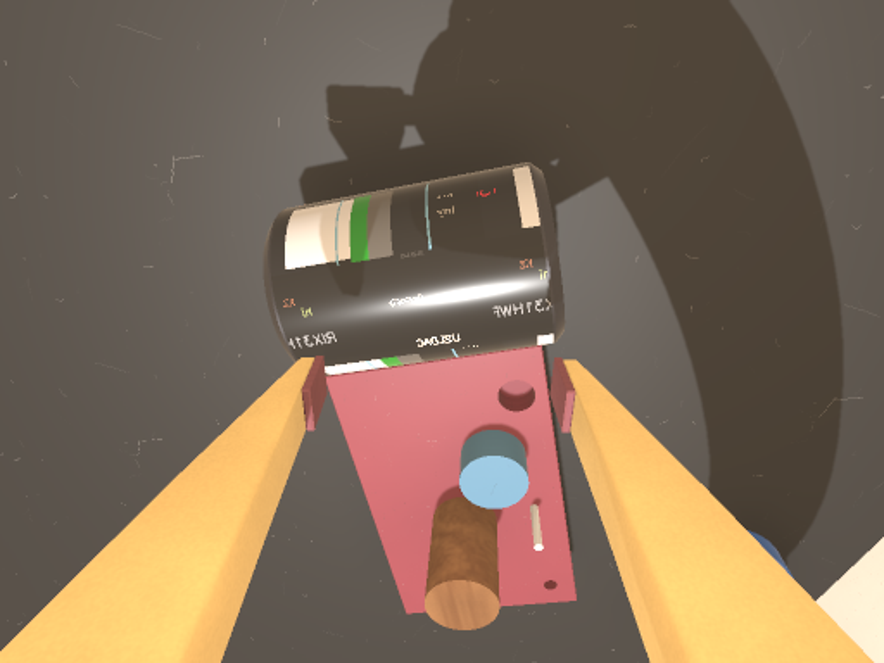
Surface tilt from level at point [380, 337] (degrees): 15
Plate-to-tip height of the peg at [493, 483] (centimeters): 2
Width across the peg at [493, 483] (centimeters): 3
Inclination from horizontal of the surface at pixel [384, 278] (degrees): 20
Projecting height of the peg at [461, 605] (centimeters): 5
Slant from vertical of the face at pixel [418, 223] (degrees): 41
